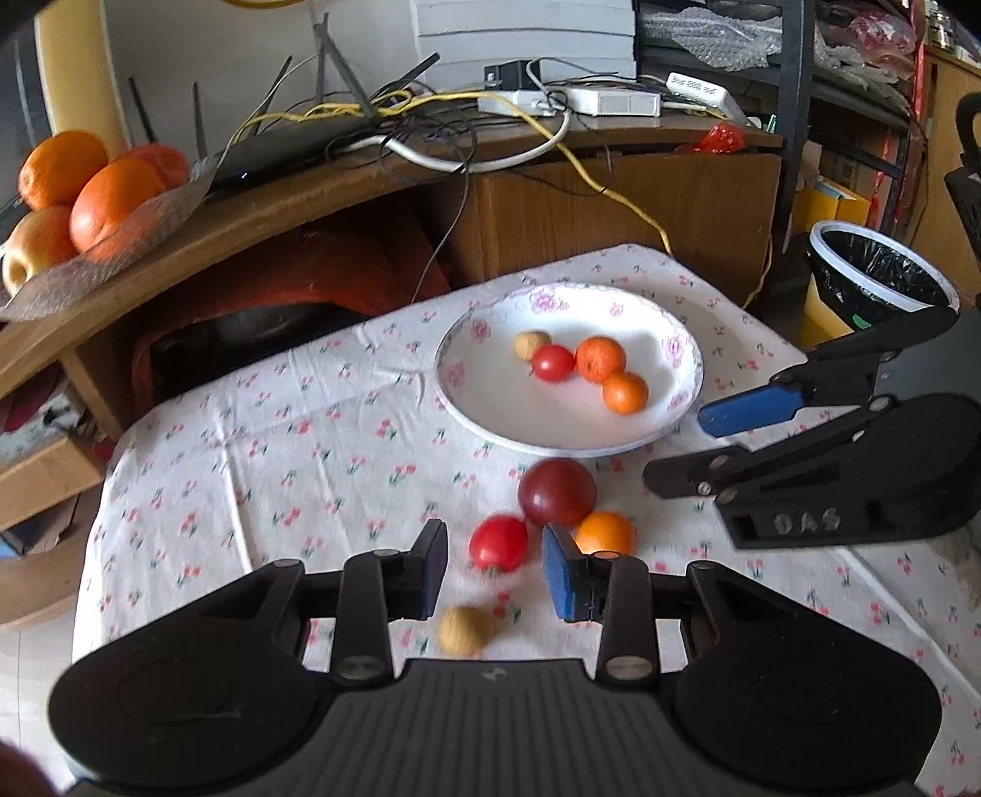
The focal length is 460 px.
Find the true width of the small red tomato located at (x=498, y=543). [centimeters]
2.9 cm or so.
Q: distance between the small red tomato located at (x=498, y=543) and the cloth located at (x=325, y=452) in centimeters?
It's about 14.8 cm.
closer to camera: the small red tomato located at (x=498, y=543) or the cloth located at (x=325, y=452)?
Should be the small red tomato.
